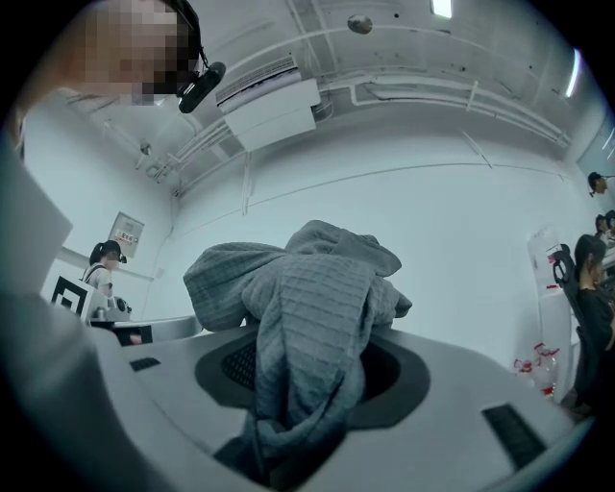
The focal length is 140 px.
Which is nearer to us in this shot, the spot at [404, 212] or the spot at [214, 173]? The spot at [404, 212]
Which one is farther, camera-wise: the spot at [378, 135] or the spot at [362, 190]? The spot at [378, 135]
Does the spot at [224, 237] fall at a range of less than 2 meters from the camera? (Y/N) Y
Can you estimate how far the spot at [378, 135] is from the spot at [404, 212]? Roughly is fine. 1.1 meters
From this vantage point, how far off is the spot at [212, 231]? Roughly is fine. 1.5 meters
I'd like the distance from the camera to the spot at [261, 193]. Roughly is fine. 1.4 meters
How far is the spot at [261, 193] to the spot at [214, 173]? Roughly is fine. 1.2 meters
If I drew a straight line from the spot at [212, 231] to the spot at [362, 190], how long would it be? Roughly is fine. 1.6 meters
